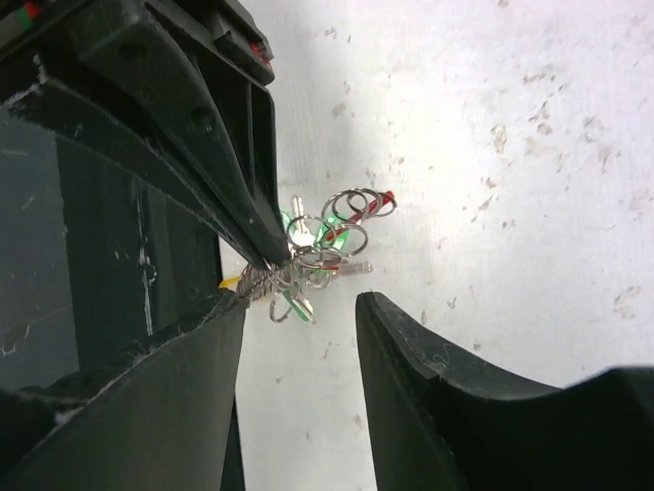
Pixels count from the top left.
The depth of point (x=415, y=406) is 2.8 inches.
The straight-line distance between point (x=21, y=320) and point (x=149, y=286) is 5.0 inches.
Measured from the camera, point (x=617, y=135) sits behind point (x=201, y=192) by 6.3 inches.
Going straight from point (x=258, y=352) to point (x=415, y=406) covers 11.9 inches.
